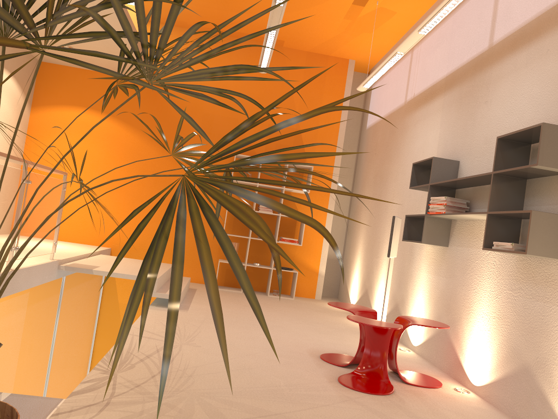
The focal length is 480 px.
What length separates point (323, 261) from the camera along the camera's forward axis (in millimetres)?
7608

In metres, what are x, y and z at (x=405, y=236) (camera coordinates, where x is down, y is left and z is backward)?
(0.27, -1.26, -4.81)

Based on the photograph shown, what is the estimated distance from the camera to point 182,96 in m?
7.43

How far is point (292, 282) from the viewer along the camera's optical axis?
746 centimetres

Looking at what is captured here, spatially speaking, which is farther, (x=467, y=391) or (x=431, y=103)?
(x=431, y=103)

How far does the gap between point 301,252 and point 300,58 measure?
3074mm

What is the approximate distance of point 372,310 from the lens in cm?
396

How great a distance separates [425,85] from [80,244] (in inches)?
205

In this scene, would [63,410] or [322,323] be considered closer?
[63,410]

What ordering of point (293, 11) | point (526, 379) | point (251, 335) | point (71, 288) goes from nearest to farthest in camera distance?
point (526, 379) < point (251, 335) < point (71, 288) < point (293, 11)

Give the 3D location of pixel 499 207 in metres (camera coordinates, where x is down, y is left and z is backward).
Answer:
(-0.02, -1.52, -3.32)

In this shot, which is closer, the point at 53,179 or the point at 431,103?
the point at 53,179

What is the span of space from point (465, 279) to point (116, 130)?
18.0 ft

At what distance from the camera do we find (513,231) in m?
3.33

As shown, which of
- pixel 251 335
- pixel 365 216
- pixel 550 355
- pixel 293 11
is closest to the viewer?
pixel 550 355

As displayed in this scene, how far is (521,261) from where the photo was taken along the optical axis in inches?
129

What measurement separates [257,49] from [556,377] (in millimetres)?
6216

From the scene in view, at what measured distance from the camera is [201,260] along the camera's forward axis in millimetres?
1092

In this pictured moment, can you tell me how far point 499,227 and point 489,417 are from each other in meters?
1.24

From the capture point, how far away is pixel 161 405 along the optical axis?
2.50 meters

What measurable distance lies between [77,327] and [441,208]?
4.76m

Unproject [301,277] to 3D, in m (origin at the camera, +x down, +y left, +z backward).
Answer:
(1.06, -0.35, -7.56)

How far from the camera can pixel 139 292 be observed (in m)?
1.16
